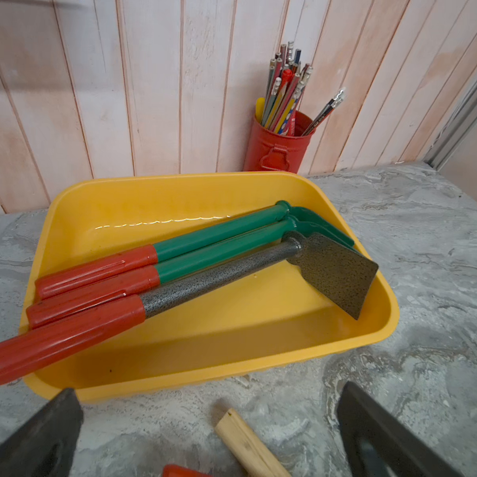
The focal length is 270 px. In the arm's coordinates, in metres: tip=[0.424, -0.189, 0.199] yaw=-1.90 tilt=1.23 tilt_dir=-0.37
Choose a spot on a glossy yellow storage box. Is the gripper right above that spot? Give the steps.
Glossy yellow storage box: pixel (261, 323)
Going straight down, the gripper lands at: (189, 463)
Error right in the image ≈ 0.079 m
Error up in the image ≈ 0.123 m
Image right, in the arm's axes = (cos(yaw), sin(yaw)) = (cos(-1.90), sin(-1.90)) = (-0.323, -0.946)
Image up, in the arm's axes = (-sin(yaw), cos(yaw)) = (0.946, -0.323)
Move = error right × image right + error up × image up = 0.079 × (-0.323, -0.946) + 0.123 × (0.946, -0.323) = (0.091, -0.114) m
New position = tip + move = (0.424, -0.189) + (0.091, -0.114) = (0.515, -0.303) m
Length of the move = √(0.091² + (-0.114)²) = 0.146 m
Lined up (within 0.02 m)? 0.146 ≥ 0.02, so no
